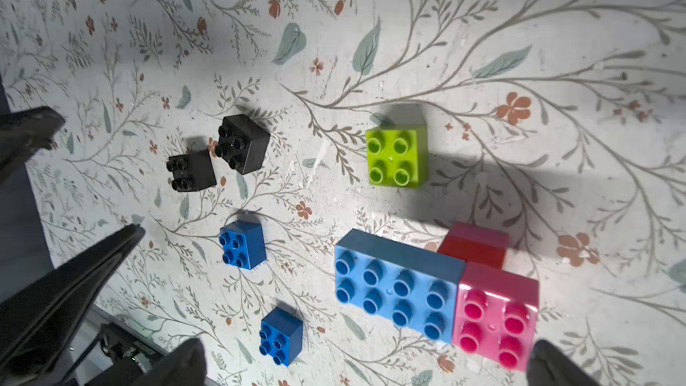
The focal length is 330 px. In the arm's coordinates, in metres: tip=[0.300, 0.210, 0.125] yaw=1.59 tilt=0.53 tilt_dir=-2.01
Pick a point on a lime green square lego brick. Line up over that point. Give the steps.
Lime green square lego brick: at (398, 144)
Where the gripper would land: (455, 230)
Error right in the picture: about -0.034 m
Error up in the picture: about 0.042 m
Picture right, in the arm's axes = (cos(yaw), sin(yaw)) = (cos(1.59), sin(1.59)) = (-0.019, 1.000)
Picture up, in the arm's axes = (-sin(yaw), cos(yaw)) = (-1.000, -0.019)
Move = error right * picture right + error up * picture up = -0.034 * (-0.019, 1.000) + 0.042 * (-1.000, -0.019) = (-0.041, -0.035) m
Target = tip + move = (0.300, 0.210) + (-0.041, -0.035) = (0.259, 0.175) m
Distance to move = sqrt((-0.041)^2 + (-0.035)^2) = 0.054 m
Lined up already (within 0.02 m)? 0.054 >= 0.02, so no
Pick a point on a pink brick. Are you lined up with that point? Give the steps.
Pink brick: at (498, 296)
Where the gripper would land: (455, 230)
Error right in the picture: about 0.028 m
Error up in the picture: about -0.008 m
Picture right, in the arm's axes = (cos(yaw), sin(yaw)) = (cos(1.59), sin(1.59)) = (-0.019, 1.000)
Picture up, in the arm's axes = (-sin(yaw), cos(yaw)) = (-1.000, -0.019)
Move = error right * picture right + error up * picture up = 0.028 * (-0.019, 1.000) + (-0.008) * (-1.000, -0.019) = (0.007, 0.028) m
Target = tip + move = (0.300, 0.210) + (0.007, 0.028) = (0.307, 0.238) m
Distance to move = sqrt(0.007^2 + 0.028^2) = 0.029 m
Lined up (within 0.02 m)? 0.029 >= 0.02, so no
